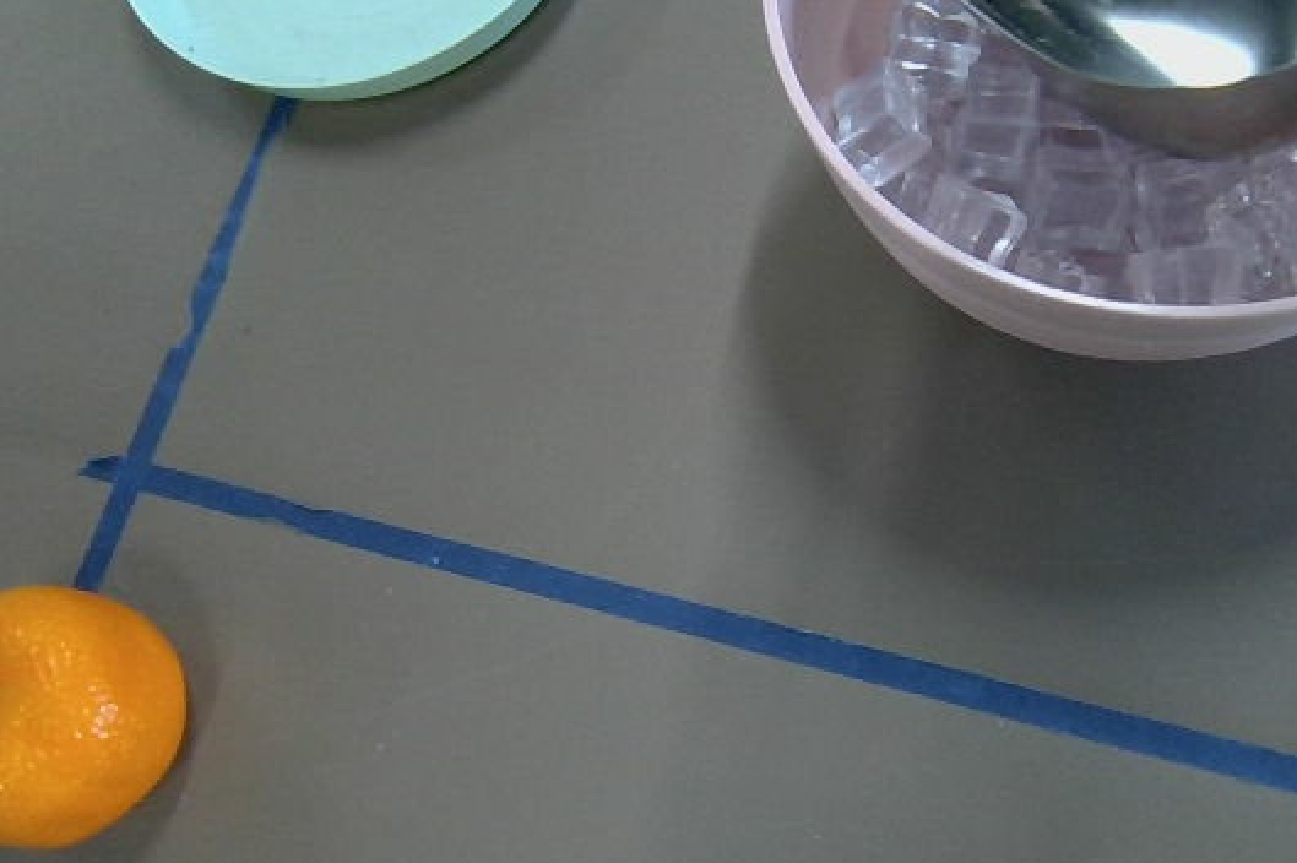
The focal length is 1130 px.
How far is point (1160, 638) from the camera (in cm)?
32.3
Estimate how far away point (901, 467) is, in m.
0.344
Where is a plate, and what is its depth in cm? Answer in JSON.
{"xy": [307, 28], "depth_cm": 40.6}
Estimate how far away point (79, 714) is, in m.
0.313
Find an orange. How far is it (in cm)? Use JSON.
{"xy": [89, 672], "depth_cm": 31.8}
